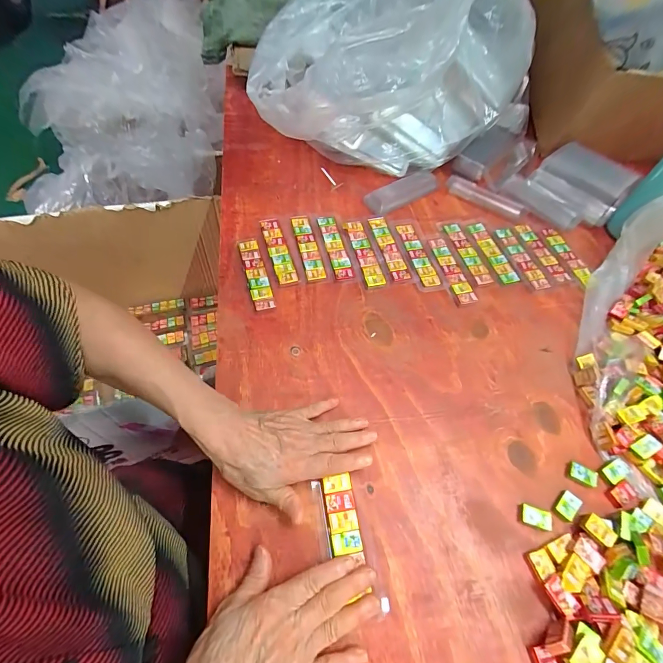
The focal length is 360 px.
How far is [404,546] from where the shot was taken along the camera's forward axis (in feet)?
1.043

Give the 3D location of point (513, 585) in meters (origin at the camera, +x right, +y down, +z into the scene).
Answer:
(0.159, 0.222, 0.312)

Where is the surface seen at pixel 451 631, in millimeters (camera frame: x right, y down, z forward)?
(98, 244, 290)

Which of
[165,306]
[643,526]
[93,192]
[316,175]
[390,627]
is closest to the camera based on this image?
[390,627]

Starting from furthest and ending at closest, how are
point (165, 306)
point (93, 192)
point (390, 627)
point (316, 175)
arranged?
point (93, 192), point (165, 306), point (316, 175), point (390, 627)

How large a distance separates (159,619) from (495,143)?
2.790 ft

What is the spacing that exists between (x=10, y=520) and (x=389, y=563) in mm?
272

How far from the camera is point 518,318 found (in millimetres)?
469

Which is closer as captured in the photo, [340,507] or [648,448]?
[340,507]

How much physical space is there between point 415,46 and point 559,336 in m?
0.404

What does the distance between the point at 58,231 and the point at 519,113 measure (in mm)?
867

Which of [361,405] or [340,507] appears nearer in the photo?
[340,507]

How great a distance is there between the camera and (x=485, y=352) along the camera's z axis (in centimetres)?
43.7

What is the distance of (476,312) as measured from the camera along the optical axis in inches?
18.29

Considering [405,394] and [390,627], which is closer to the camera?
[390,627]

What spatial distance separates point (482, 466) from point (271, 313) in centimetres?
28.8

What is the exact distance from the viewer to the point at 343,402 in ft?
1.285

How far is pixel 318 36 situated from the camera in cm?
50.4

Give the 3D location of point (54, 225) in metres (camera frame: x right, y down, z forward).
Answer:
(-0.476, -0.182, 0.613)

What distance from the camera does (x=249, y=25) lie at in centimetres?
74.1

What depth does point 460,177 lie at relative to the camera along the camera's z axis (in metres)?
0.609

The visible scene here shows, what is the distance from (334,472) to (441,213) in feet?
1.435

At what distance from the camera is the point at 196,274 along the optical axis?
0.767 metres
